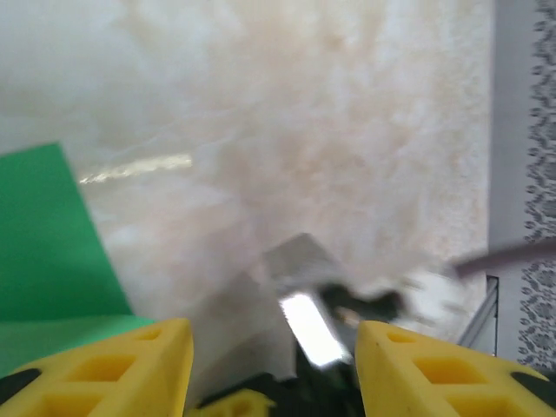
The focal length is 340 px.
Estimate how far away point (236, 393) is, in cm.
14.4
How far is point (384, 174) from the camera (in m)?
0.27
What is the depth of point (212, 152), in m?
0.16
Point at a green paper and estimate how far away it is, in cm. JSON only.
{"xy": [56, 274], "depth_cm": 11.6}
